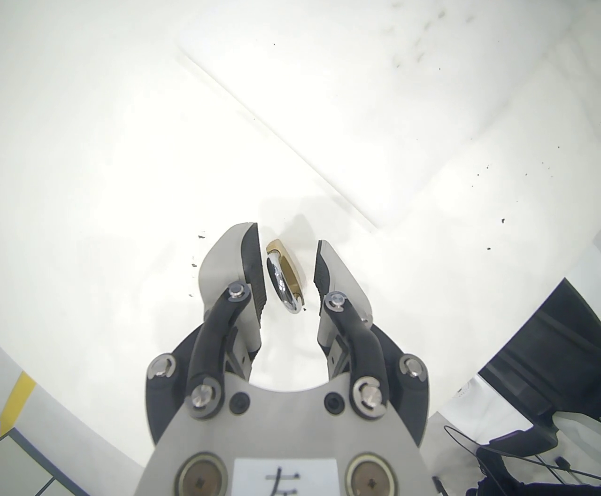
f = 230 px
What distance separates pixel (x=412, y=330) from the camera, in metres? ~0.186 metres
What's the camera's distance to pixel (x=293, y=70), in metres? ~0.155 metres
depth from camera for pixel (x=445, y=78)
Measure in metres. ~0.154 metres
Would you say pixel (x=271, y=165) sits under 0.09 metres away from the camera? no
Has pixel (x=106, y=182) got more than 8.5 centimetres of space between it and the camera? yes
